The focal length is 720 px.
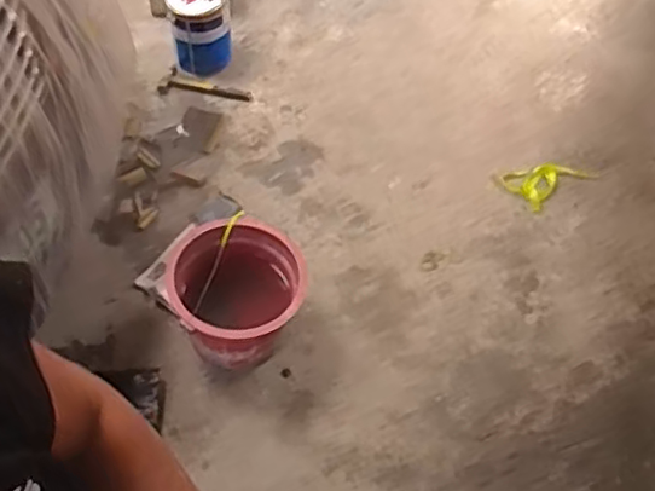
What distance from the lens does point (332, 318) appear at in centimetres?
159.7

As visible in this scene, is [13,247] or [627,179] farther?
[627,179]

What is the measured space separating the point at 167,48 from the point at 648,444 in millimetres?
1541

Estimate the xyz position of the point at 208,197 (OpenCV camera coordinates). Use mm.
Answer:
(-291, -115, 1738)

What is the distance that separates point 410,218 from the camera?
1773 millimetres

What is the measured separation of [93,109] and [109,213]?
1.337ft

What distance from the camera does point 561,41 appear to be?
2.132 metres

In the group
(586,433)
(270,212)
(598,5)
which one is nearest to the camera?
(586,433)

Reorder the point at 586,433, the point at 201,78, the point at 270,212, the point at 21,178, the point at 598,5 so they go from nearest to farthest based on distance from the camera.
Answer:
the point at 21,178, the point at 586,433, the point at 270,212, the point at 201,78, the point at 598,5

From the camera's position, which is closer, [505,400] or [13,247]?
[13,247]

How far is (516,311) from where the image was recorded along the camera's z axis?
1647 millimetres

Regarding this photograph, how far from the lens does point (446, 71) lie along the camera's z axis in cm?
205.2

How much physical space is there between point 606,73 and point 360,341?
1086 millimetres

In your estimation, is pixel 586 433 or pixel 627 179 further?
pixel 627 179

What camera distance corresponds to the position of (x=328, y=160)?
1847 millimetres

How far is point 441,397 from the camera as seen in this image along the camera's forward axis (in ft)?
4.960

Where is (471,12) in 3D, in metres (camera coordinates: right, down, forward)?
(0.413, -0.674, 2.209)

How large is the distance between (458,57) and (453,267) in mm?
690

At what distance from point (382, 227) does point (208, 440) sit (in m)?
0.660

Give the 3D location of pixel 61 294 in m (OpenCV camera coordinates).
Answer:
(-0.570, 0.104, 1.491)

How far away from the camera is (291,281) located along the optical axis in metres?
1.433

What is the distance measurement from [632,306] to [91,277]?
1201 millimetres

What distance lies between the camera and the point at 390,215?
5.820ft
